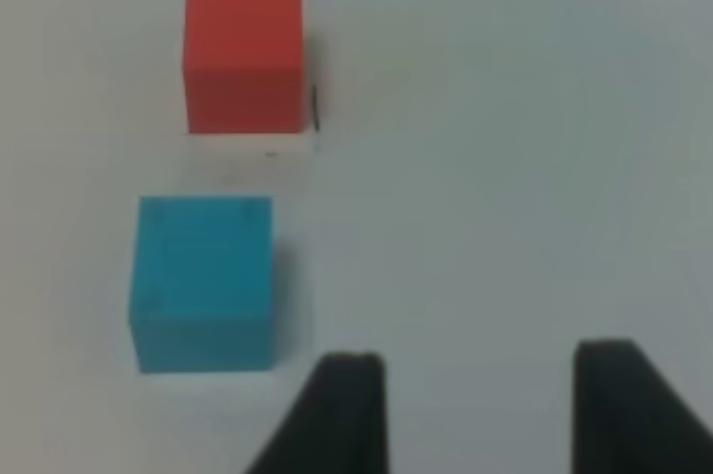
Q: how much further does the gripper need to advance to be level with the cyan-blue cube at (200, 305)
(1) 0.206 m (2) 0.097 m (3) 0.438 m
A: 1
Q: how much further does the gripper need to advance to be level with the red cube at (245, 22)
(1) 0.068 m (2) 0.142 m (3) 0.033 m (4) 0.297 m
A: 4
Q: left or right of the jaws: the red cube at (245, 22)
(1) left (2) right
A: 1
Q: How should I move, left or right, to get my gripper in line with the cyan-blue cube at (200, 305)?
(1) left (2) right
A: 1
